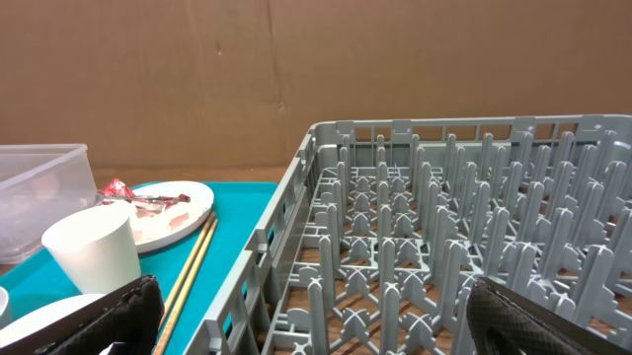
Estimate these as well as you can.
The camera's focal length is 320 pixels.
The range offset of the point at (605, 86) beyond the point at (83, 296) is 9 in.
The range offset of the point at (190, 99) beyond the point at (577, 55) is 5 in.
The range offset of the point at (137, 147) beyond the point at (587, 215) is 14 in.
The point at (587, 263) is at a depth of 9 in.
Taking depth into account, the point at (83, 296) and the point at (137, 147) are 19 in apart.
The real-world distance between the point at (605, 86) and the point at (587, 215) is approximately 12 in.
The actual distance between the point at (190, 99) and the point at (587, 263) is close to 25 in.
